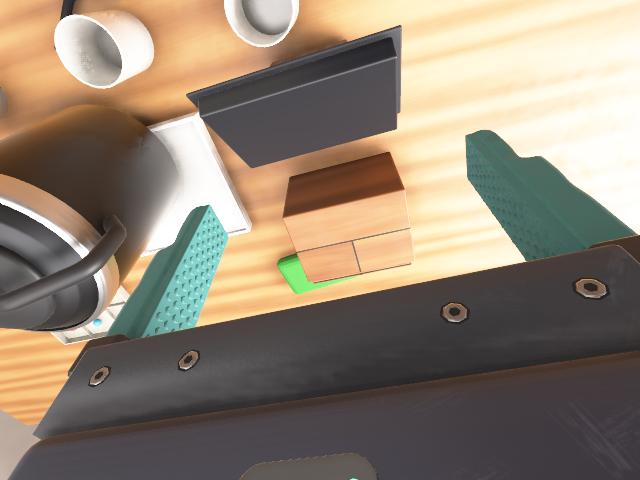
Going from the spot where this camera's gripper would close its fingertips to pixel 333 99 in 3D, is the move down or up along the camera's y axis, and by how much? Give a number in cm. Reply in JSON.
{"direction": "up", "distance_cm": 8.7}

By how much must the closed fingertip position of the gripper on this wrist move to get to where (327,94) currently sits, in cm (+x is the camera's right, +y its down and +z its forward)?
(-0.1, -8.8, 10.7)

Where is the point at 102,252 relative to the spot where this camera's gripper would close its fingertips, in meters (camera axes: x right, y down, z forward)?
(-0.193, 0.032, 0.144)

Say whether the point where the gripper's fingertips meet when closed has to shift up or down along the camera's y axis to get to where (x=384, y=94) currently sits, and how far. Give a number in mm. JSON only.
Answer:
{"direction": "up", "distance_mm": 93}

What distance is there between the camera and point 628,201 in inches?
22.26

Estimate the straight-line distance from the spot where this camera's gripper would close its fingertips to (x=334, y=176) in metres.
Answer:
0.355

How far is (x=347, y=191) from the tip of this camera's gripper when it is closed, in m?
0.307

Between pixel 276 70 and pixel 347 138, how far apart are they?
98mm

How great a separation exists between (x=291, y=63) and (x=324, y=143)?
9.0 centimetres

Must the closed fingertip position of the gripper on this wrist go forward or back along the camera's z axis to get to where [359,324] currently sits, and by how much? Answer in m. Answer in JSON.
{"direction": "back", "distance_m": 0.089}

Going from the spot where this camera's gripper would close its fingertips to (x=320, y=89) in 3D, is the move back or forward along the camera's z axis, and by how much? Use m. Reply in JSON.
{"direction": "forward", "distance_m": 0.100}

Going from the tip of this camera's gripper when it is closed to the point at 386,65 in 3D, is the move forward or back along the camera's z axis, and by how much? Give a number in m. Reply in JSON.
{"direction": "forward", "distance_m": 0.088}

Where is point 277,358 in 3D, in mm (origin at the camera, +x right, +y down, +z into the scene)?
(-8, 21, 61)

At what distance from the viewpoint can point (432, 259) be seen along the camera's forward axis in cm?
64.3

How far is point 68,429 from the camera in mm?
63

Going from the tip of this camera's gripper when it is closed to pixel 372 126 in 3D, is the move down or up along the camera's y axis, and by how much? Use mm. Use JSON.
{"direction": "up", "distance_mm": 82}

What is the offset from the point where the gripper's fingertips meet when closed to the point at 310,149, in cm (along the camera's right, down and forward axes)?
(-1.6, -6.6, 18.1)

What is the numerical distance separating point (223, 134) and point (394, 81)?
142 mm

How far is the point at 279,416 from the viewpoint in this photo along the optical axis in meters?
0.052

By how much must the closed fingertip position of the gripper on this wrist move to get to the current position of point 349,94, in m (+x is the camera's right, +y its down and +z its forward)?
(0.016, -0.090, 0.112)
